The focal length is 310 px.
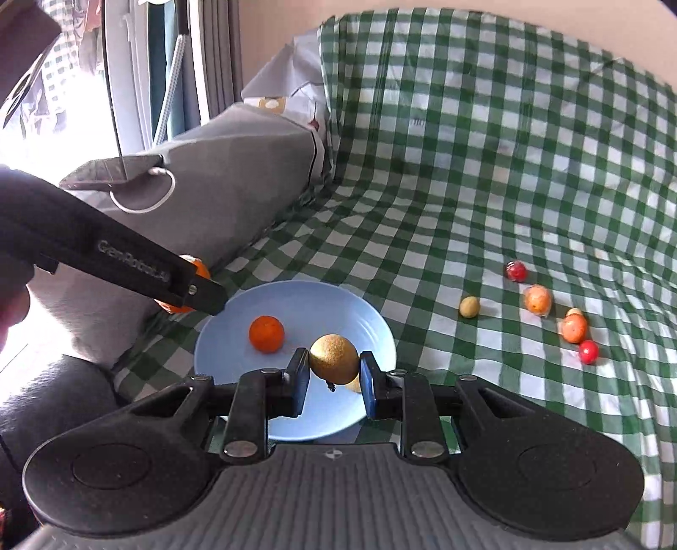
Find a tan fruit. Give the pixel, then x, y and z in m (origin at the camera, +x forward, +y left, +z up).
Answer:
(334,358), at (0.125, 0.001, -0.030)

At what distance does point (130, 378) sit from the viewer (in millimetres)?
278

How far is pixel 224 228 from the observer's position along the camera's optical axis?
0.412 metres

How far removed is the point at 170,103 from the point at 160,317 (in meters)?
0.619

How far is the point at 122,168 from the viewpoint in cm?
30.8

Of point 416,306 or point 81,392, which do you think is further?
point 416,306

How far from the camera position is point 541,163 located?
1.611 feet

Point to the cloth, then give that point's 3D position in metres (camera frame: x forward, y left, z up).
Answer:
(466, 169), at (0.564, -0.257, 0.227)

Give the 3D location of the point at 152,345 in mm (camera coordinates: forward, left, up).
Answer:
(313, 211, -71)

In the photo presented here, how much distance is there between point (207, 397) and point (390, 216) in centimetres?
51.9

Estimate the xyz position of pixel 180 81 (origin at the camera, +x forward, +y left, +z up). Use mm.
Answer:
(652, 428, 552)

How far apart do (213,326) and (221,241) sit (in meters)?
0.144

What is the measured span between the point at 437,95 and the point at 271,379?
623 millimetres

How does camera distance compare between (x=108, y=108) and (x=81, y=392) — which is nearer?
(x=81, y=392)

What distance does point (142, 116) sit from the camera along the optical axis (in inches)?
32.78

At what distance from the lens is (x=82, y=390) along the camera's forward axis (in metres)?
0.226

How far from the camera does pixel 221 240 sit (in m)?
0.410

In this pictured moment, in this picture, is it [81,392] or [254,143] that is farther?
[254,143]

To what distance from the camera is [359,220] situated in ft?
1.770
